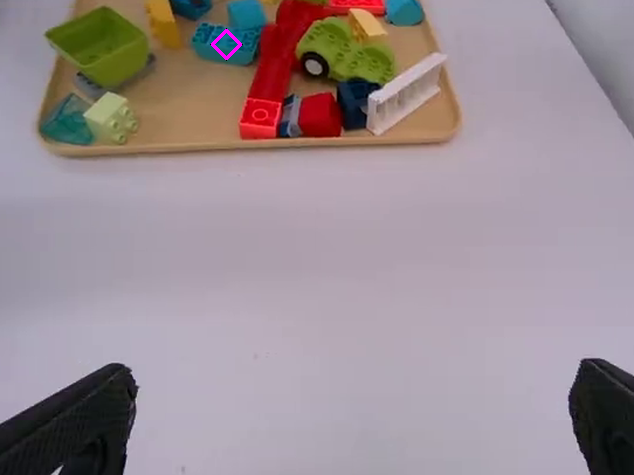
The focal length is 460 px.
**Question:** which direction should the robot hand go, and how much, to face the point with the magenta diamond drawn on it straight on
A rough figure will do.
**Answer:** left 13cm, up 3cm

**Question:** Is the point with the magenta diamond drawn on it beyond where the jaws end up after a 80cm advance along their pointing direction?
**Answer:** no

